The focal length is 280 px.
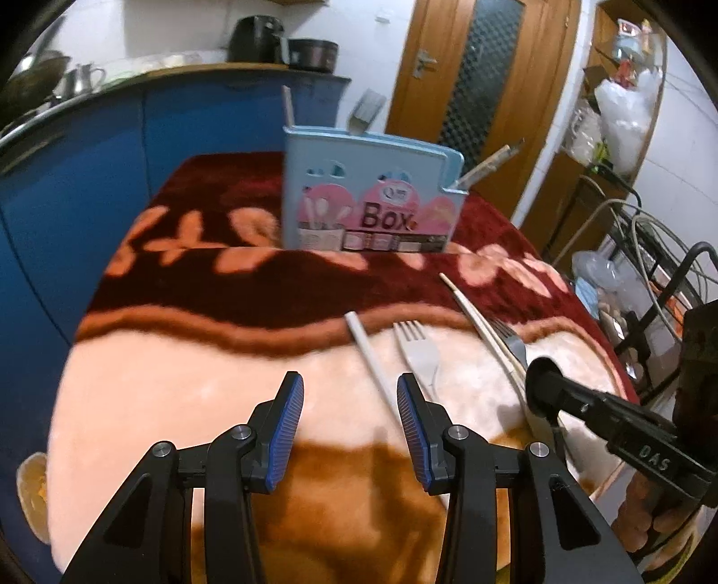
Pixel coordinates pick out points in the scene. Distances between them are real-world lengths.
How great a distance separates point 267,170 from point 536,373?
0.433 m

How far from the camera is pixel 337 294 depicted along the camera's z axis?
0.219 metres

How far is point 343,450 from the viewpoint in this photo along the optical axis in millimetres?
139

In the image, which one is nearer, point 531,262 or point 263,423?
point 263,423

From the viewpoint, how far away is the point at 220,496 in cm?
5.0

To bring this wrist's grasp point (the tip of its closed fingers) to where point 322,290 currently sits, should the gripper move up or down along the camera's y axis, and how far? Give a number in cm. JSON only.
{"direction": "up", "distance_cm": 4.8}

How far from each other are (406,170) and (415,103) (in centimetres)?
139.0

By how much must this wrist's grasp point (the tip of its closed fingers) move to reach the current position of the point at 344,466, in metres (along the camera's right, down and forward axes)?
(-0.004, 0.051, 0.003)

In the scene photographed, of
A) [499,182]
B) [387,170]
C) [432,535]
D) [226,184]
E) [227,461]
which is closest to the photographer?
[227,461]

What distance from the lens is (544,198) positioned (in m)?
1.071

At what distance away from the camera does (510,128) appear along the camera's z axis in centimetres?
107.1

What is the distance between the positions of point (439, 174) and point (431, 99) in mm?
1370

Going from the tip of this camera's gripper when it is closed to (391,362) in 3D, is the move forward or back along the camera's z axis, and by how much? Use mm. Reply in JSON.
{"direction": "forward", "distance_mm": 54}

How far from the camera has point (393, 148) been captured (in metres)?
0.205

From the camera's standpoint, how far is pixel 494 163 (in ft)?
0.787

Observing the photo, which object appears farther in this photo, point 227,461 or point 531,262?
point 531,262

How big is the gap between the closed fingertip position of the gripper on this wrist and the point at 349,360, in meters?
0.050

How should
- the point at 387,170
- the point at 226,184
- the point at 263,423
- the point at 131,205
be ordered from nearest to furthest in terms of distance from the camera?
1. the point at 263,423
2. the point at 387,170
3. the point at 226,184
4. the point at 131,205

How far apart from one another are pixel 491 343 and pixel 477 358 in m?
0.020

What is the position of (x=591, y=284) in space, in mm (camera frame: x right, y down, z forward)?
(561, -55, 471)

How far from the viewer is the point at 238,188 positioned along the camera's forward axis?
32.7 cm

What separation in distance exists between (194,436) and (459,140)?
1632mm

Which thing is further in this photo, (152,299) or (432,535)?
(152,299)

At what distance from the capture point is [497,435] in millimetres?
155

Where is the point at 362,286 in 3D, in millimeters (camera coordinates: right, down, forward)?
(8, -17, 229)

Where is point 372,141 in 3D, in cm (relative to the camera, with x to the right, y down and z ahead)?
(1.6, -13.5, 19.7)

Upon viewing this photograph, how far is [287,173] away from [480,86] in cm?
147.6
